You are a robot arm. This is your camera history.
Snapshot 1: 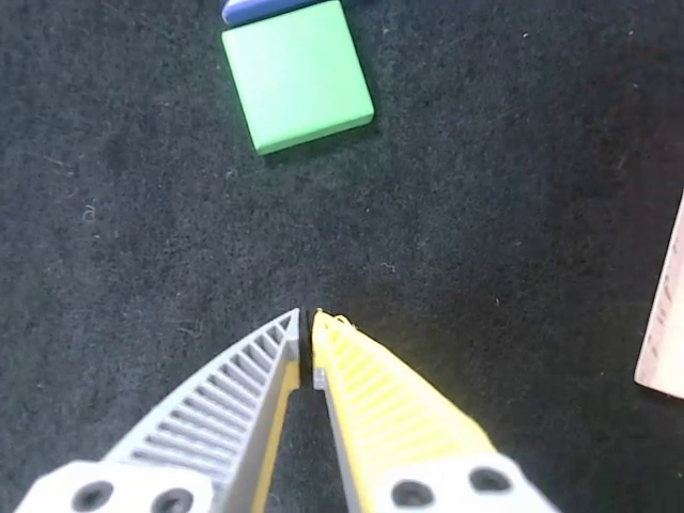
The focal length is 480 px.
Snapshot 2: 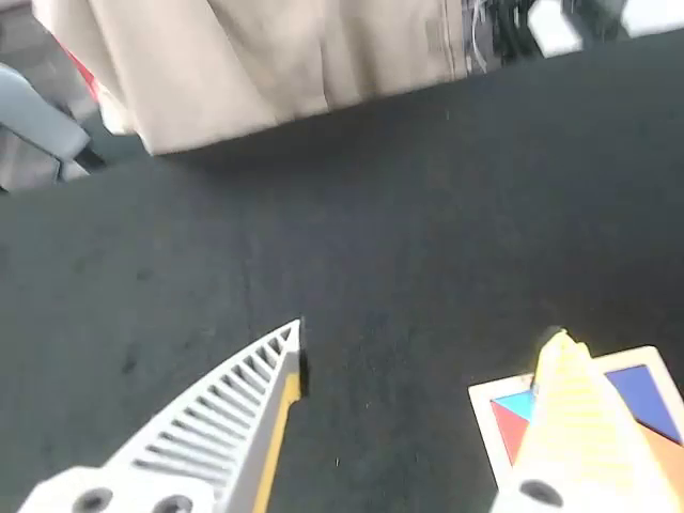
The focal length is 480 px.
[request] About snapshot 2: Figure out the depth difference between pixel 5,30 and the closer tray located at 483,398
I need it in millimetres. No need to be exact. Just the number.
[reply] 1752
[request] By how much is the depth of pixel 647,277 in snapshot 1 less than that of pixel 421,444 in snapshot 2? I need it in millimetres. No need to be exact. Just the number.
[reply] 185
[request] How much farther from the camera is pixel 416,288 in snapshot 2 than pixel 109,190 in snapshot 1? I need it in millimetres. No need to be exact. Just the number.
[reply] 228
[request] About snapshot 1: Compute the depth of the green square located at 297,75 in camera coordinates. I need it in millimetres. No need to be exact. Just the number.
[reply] 149
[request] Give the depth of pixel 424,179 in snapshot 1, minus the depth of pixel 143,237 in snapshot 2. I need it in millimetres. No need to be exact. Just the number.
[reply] -343
